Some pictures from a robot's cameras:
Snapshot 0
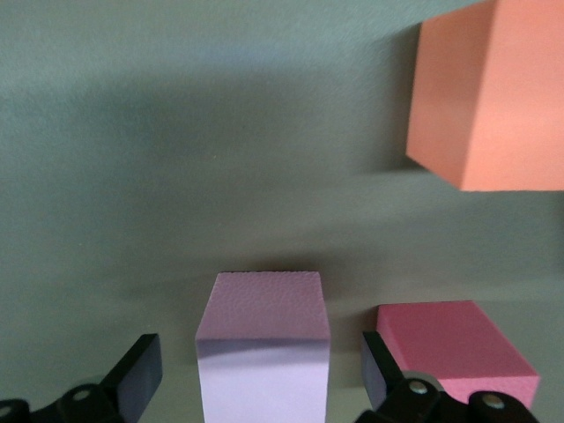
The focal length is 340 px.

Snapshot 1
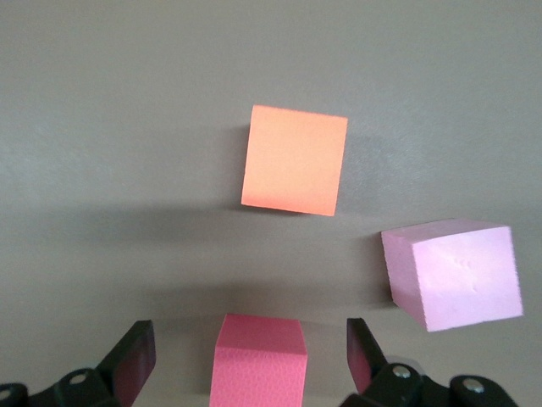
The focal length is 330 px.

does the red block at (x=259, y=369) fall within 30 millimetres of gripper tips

No.

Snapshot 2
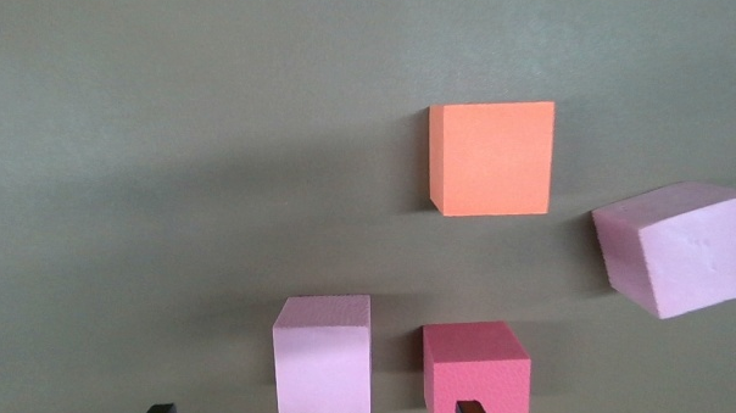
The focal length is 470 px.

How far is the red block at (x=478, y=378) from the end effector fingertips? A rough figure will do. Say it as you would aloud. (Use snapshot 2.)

One hundred sixty millimetres.

